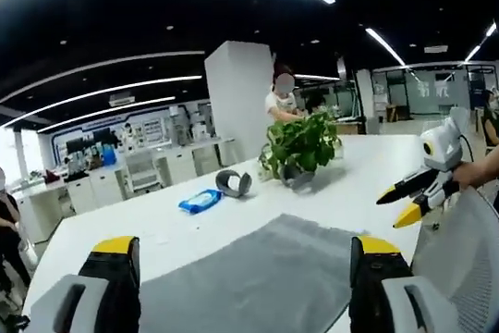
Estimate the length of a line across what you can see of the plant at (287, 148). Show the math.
True size ≈ 37.8 cm
Opposite edges: (261, 154), (337, 137)
Size in pixels = √((337 − 261)² + (154 − 137)²) = 78 px
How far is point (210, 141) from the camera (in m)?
3.42
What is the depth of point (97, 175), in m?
2.00
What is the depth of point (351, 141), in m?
1.46
